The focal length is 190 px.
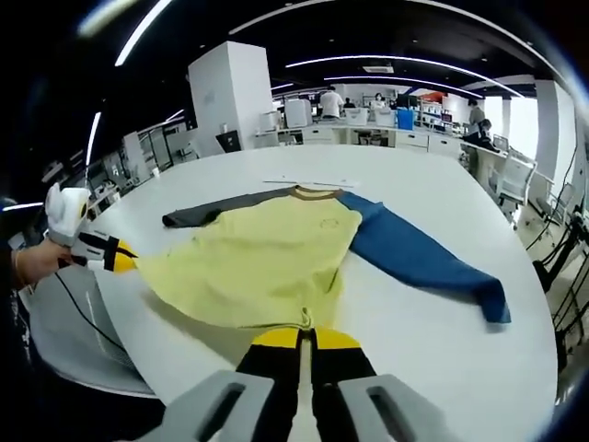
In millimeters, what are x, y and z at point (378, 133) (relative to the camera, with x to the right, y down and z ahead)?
(1747, -2403, 3785)

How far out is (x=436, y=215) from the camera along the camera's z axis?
337mm

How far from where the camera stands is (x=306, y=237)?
12.56 inches

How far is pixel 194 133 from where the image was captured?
271.4cm

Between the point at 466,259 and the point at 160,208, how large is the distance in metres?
0.894

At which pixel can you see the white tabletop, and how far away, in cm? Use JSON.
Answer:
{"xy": [414, 331], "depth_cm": 16.7}

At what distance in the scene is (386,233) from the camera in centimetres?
30.8

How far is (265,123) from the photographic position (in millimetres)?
2372

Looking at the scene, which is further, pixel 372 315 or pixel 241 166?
pixel 241 166

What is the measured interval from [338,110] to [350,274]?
466.2 cm

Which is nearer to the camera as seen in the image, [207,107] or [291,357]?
[291,357]

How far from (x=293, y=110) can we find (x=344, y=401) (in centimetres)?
266.3

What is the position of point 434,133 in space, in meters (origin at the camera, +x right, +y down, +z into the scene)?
(1.627, -1.284, 1.735)

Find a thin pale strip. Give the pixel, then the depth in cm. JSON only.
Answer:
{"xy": [308, 182], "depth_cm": 54.2}

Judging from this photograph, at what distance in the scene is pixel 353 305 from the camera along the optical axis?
0.696 ft

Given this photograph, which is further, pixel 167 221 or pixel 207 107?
pixel 207 107

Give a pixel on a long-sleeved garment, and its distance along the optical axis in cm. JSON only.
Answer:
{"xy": [267, 253], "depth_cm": 28.4}

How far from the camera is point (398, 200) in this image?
0.406 meters

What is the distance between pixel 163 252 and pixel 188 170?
3.308 feet

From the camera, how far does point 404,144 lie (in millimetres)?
1787
